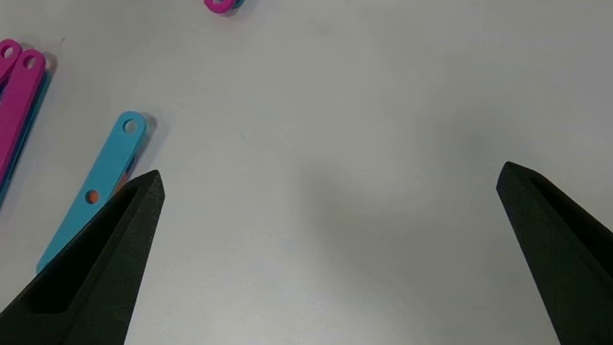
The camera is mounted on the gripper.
farther object (the spot at [227, 74] | the spot at [328, 293]) = spot at [227, 74]
the spot at [344, 222] depth (from camera) (cm) = 26
sensor-to-spot at [284, 185] distance (cm) = 27
distance the spot at [227, 74] to the spot at [284, 185] (cm) = 8
lens-to-spot at [572, 75] distance (cm) = 26
the spot at [396, 226] camera range (cm) = 25
lens-to-spot at [611, 112] distance (cm) = 25
